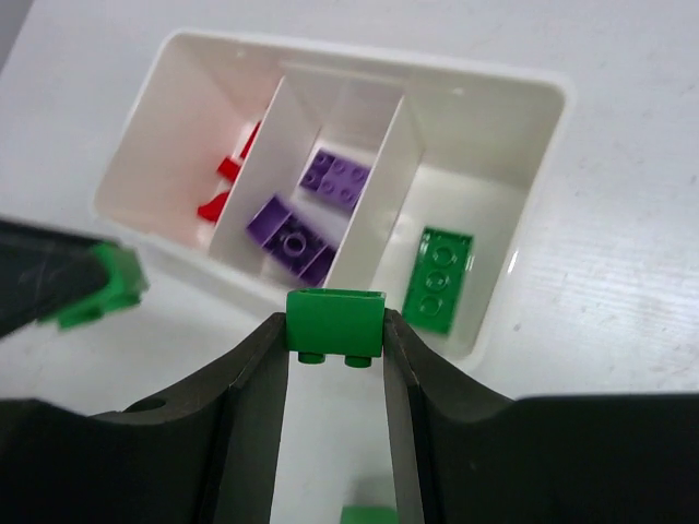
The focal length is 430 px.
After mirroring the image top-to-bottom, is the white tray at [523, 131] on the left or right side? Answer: right
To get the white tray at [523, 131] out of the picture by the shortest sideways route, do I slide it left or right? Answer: right
